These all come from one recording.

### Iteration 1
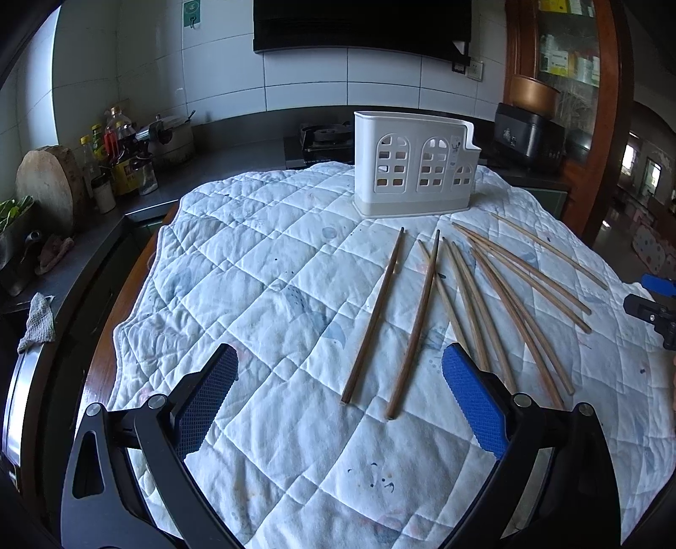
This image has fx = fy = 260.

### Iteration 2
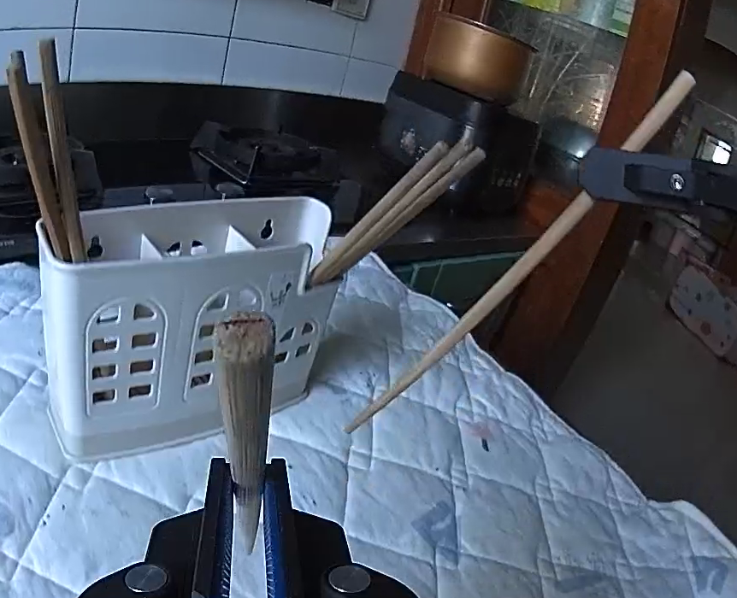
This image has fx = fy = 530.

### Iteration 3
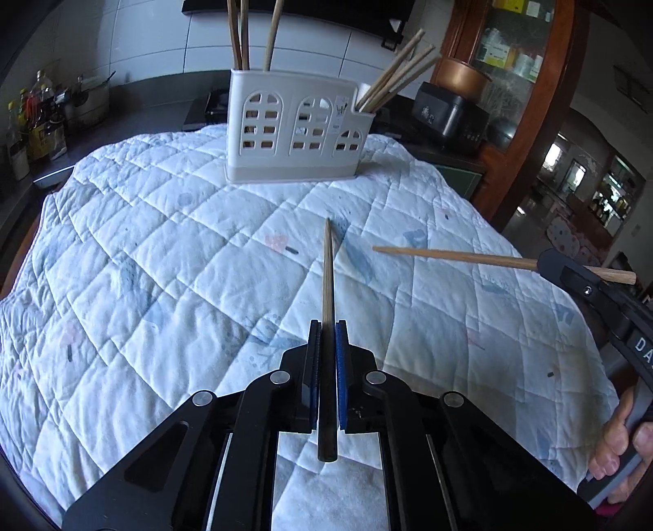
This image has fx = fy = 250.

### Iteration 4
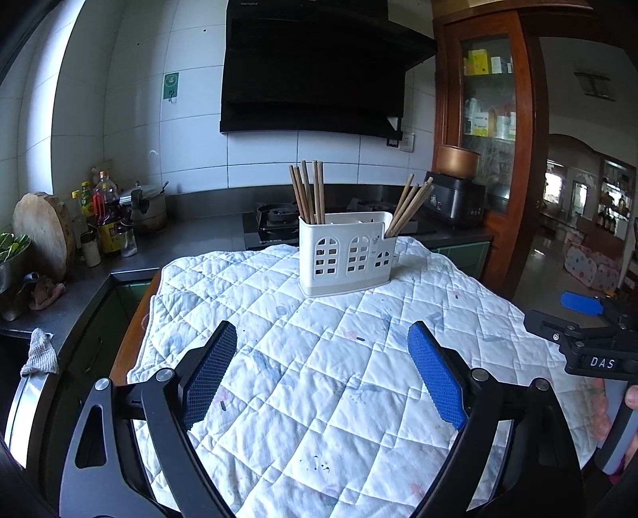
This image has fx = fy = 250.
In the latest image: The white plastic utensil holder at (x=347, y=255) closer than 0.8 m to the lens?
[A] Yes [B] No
[A] Yes

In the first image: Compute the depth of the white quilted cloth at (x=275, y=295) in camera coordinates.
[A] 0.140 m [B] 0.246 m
[B] 0.246 m

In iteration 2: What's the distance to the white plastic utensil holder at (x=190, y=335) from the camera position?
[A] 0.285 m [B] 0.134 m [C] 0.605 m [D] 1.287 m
[A] 0.285 m

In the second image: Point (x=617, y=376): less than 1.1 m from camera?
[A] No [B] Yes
[A] No

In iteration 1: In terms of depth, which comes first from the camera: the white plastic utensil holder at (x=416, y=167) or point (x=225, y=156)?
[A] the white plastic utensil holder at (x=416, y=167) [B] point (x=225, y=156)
[A] the white plastic utensil holder at (x=416, y=167)

